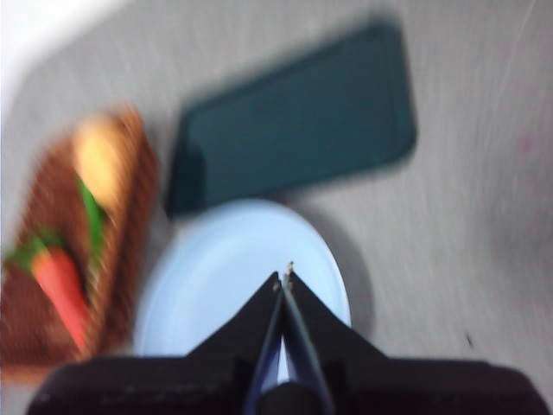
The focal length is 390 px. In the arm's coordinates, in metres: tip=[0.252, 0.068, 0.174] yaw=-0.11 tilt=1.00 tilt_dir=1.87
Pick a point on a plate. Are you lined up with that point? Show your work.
Plate: pixel (216, 264)
Going straight down, the gripper lands at: (420, 366)
Offset right in the image ≈ -0.173 m
Offset up in the image ≈ 0.099 m
Image right, in the arm's axes = (cos(yaw), sin(yaw)) = (cos(-0.11), sin(-0.11)) = (0.994, -0.110)
Image up, in the arm's axes = (-sin(yaw), cos(yaw)) = (0.110, 0.994)
Move = offset right × image right + offset up × image up = -0.173 × (0.994, -0.110) + 0.099 × (0.110, 0.994) = (-0.161, 0.117) m
New position = tip + move = (0.252, 0.068) + (-0.161, 0.117) = (0.091, 0.185) m
Distance to move = √((-0.161)² + 0.117²) = 0.199 m
Lined up (within 0.02 m)? 0.199 ≥ 0.02, so no
